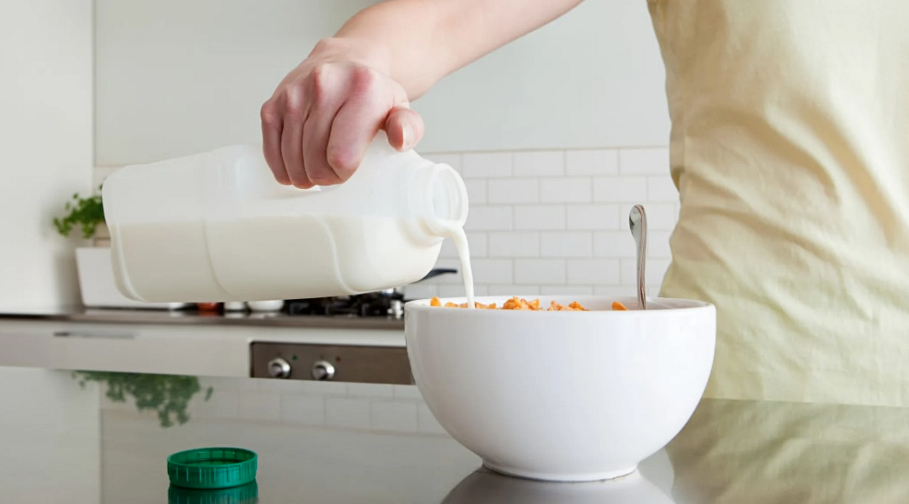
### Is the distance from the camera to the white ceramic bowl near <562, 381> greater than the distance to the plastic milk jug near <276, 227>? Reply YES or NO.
NO.

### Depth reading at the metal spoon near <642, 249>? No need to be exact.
Looks like 31 inches.

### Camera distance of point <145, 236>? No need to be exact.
It's about 37 inches away.

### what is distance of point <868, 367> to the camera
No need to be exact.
39 inches, roughly.

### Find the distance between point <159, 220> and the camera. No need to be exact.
Its depth is about 37 inches.

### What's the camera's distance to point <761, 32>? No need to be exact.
About 40 inches.

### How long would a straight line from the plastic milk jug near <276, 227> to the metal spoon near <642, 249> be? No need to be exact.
Roughly 10 inches in a straight line.

